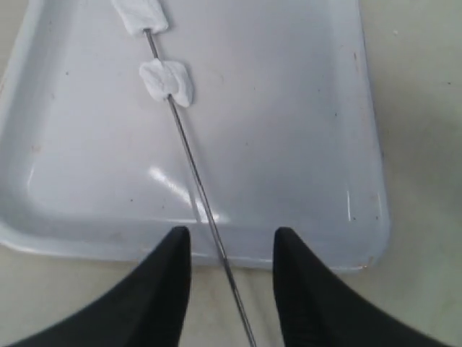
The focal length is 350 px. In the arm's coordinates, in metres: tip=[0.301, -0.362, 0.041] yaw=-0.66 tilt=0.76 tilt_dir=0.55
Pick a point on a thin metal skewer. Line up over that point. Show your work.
Thin metal skewer: at (220, 249)
Where the gripper would land: (204, 259)
Offset right in the picture ≈ 0.008 m
Offset up in the picture ≈ 0.005 m
Picture right, in the arm's axes = (cos(yaw), sin(yaw)) = (cos(-0.66), sin(-0.66)) = (0.790, -0.613)
Picture up, in the arm's axes = (-sin(yaw), cos(yaw)) = (0.613, 0.790)
Move = offset right × picture right + offset up × picture up = 0.008 × (0.790, -0.613) + 0.005 × (0.613, 0.790) = (0.009, -0.001) m
New position = tip + move = (0.301, -0.362) + (0.009, -0.001) = (0.310, -0.363) m
Distance to move = √(0.009² + (-0.001)²) = 0.009 m
Already lined up (within 0.02 m)? 0.009 < 0.02, so yes
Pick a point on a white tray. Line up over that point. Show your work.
White tray: at (97, 184)
Where the gripper would land: (204, 259)
Offset right in the picture ≈ -0.048 m
Offset up in the picture ≈ 0.032 m
Picture right, in the arm's axes = (cos(yaw), sin(yaw)) = (cos(-0.66), sin(-0.66)) = (0.790, -0.613)
Picture up, in the arm's axes = (-sin(yaw), cos(yaw)) = (0.613, 0.790)
Move = offset right × picture right + offset up × picture up = -0.048 × (0.790, -0.613) + 0.032 × (0.613, 0.790) = (-0.018, 0.055) m
New position = tip + move = (0.301, -0.362) + (-0.018, 0.055) = (0.283, -0.307) m
Distance to move = √((-0.018)² + 0.055²) = 0.058 m
Already lined up (within 0.02 m)? 0.058 ≥ 0.02, so no
